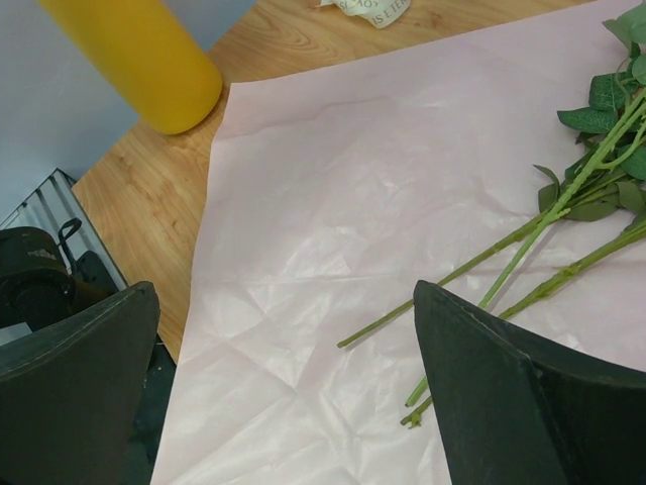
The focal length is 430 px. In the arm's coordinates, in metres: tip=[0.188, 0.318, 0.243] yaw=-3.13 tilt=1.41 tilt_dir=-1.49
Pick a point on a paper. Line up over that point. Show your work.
Paper: at (374, 152)
Spot straight below the gripper: (401, 399)
Offset right in the image ≈ 0.005 m, after correcting for the viewing angle (in raw pixels, the point is left of the landing spot)
Offset up in the image ≈ 0.236 m
Image right, in the arm's axes = (cos(yaw), sin(yaw)) = (cos(-3.13), sin(-3.13)) = (-1.000, -0.012)
Image up, in the arm's axes = (-sin(yaw), cos(yaw)) = (0.012, -1.000)
Move = offset right × image right + offset up × image up = 0.005 × (-1.000, -0.012) + 0.236 × (0.012, -1.000) = (-0.002, -0.236) m
Goal = tip + move = (0.188, 0.318) + (-0.002, -0.236) = (0.186, 0.082) m
Distance to move = √((-0.002)² + (-0.236)²) = 0.236 m
Lined up before the move (within 0.02 m)? 0.236 ≥ 0.02, so no
